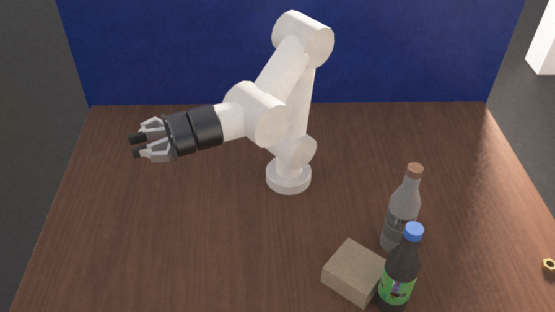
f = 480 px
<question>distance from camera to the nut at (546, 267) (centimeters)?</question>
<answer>about 99.8 centimeters</answer>
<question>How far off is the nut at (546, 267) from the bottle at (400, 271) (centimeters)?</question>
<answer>about 38.7 centimeters</answer>
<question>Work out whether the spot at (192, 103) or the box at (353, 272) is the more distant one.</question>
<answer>the spot at (192, 103)</answer>
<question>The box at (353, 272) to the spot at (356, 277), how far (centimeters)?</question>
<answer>about 1.0 centimeters</answer>
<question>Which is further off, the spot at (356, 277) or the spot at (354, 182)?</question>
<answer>the spot at (354, 182)</answer>
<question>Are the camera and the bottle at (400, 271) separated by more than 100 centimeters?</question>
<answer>no</answer>
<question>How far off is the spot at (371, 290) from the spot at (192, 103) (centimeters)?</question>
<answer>about 77.5 centimeters</answer>
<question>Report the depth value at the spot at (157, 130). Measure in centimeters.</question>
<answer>about 79.7 centimeters</answer>
